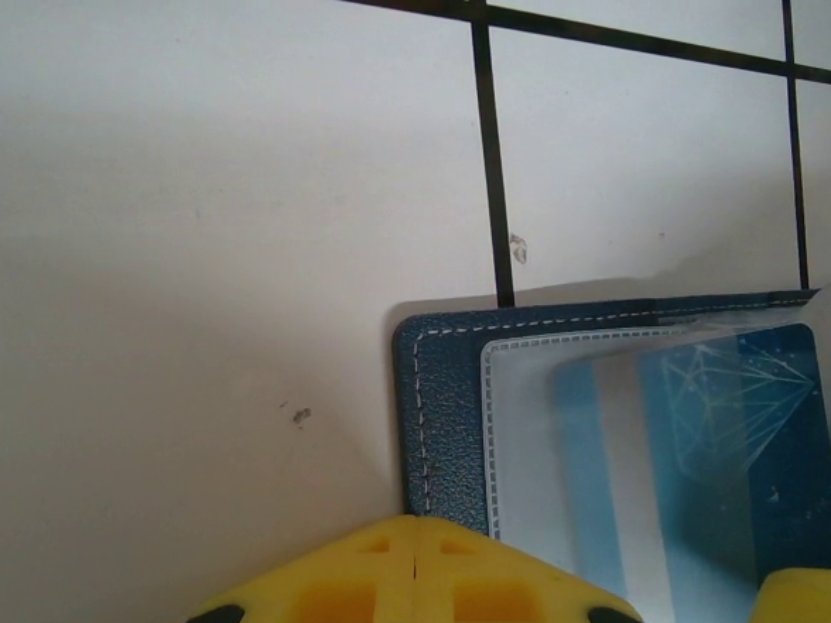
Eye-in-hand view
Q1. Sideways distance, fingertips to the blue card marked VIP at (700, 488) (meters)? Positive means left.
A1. -0.056

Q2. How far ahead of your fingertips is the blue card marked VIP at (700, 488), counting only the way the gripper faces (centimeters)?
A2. 1.6

